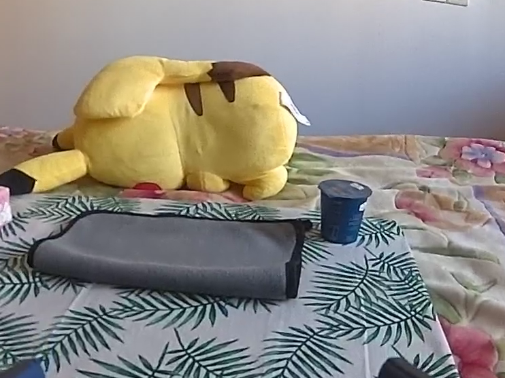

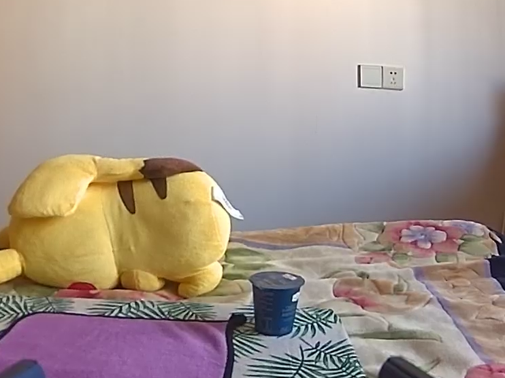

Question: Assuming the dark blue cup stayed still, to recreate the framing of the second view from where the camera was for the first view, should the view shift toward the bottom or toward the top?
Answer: toward the top

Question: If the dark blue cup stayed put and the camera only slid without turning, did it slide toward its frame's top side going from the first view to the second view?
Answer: yes

